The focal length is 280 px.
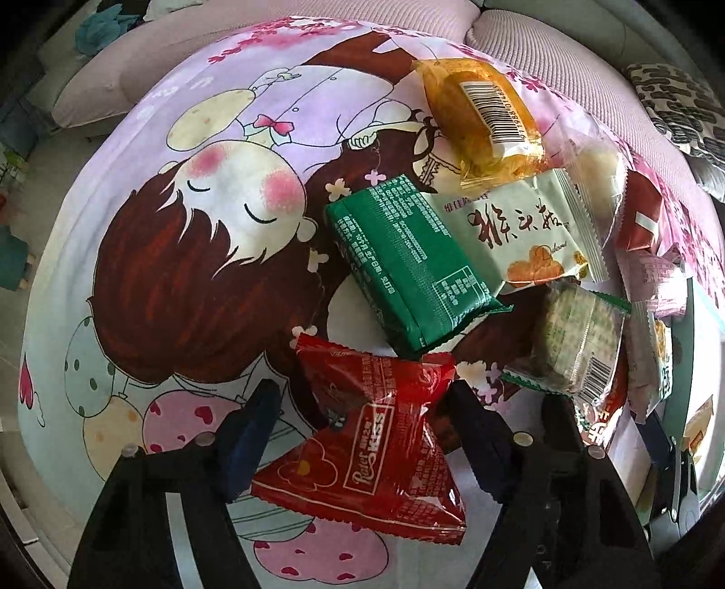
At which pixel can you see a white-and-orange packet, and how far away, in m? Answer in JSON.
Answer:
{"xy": [526, 236], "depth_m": 0.108}

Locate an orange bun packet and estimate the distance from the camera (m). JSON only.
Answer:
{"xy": [485, 118], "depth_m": 0.107}

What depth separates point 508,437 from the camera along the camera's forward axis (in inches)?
2.73

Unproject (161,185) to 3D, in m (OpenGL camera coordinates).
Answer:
(-0.120, 0.076, -0.123)

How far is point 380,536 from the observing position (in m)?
0.100

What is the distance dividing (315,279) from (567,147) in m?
0.188

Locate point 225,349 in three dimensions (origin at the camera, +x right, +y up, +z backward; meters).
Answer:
(-0.062, -0.017, -0.116)

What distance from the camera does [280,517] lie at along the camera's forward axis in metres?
0.100

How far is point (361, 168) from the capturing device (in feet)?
0.441

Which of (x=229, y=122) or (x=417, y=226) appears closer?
(x=417, y=226)

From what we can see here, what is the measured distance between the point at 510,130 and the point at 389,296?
4.30 inches

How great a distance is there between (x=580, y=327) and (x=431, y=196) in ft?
0.327

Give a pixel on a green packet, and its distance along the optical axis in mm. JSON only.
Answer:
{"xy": [408, 267], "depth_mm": 104}

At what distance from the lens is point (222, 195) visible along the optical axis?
12.6 centimetres

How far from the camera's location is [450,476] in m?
0.079

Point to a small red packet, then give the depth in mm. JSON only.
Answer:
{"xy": [376, 453], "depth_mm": 79}

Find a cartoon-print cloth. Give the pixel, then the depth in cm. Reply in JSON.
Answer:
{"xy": [181, 254], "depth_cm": 12.0}

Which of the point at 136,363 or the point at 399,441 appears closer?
the point at 399,441

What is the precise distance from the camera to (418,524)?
69 mm

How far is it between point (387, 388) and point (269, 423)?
0.046 meters

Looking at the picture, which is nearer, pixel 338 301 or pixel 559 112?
pixel 338 301

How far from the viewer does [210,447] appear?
0.216ft
